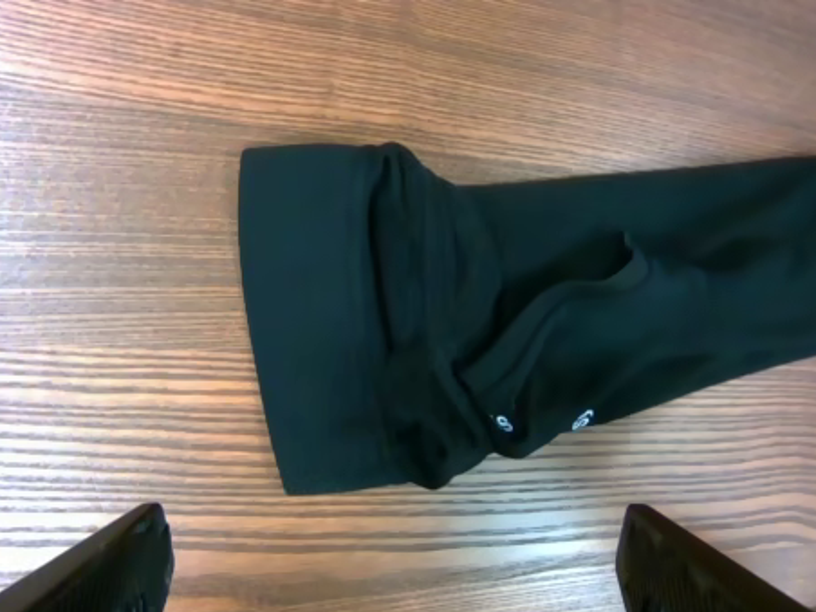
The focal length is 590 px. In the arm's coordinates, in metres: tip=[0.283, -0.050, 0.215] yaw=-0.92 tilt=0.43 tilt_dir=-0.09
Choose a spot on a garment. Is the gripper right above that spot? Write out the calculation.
Garment: pixel (481, 316)
Spot straight below the gripper: (269, 330)
Error right in the picture ≈ 0.118 m
Error up in the picture ≈ 0.006 m
Picture right, in the arm's axes = (cos(yaw), sin(yaw)) = (cos(-0.92), sin(-0.92)) = (0.606, -0.796)
Picture up, in the arm's axes = (-sin(yaw), cos(yaw)) = (0.796, 0.606)
Move = error right × picture right + error up × picture up = 0.118 × (0.606, -0.796) + 0.006 × (0.796, 0.606) = (0.076, -0.090) m
Target = tip + move = (0.283, -0.050) + (0.076, -0.090) = (0.359, -0.140) m
Length of the move = √(0.076² + (-0.090)²) = 0.118 m
Lined up (within 0.02 m)? 0.118 ≥ 0.02, so no
